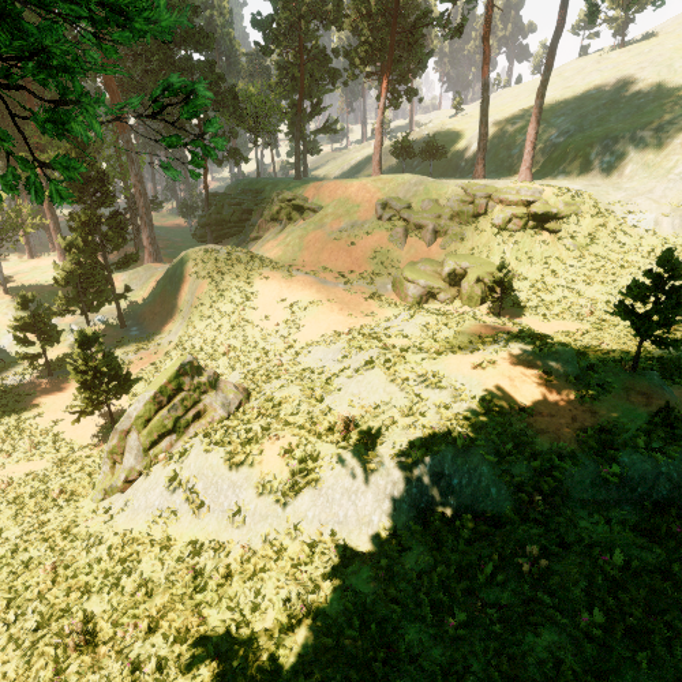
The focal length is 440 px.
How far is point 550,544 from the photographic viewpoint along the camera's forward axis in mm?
10004

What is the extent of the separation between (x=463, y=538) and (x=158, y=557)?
8505mm

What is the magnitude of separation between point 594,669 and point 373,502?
5.28 metres

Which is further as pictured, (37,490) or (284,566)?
(37,490)

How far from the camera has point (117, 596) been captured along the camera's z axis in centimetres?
1158

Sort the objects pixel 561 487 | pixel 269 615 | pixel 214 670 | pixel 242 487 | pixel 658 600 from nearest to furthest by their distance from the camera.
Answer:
pixel 658 600
pixel 214 670
pixel 269 615
pixel 561 487
pixel 242 487

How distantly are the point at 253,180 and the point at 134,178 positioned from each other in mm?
16810

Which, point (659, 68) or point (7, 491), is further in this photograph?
point (659, 68)

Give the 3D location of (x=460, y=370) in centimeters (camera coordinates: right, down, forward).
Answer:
(394, 92, 1500)

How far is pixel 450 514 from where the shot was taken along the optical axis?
1132 cm

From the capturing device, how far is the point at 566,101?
5013 cm

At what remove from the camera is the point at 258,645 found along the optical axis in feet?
32.3

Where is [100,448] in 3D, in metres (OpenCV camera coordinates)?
(-12.30, 5.38, 21.86)

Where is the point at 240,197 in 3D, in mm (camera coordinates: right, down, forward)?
(-12329, -17633, 51407)

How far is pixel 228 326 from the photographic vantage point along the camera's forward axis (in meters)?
30.3

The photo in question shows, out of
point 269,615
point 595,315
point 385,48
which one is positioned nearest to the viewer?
point 269,615

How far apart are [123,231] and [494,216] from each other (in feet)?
96.1

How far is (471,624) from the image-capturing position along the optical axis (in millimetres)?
9069

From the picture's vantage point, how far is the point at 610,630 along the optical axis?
8357 millimetres

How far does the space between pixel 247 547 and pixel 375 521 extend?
3.62 m

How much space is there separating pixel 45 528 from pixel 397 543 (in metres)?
12.6

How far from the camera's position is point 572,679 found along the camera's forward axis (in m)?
7.85

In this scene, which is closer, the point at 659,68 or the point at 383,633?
the point at 383,633
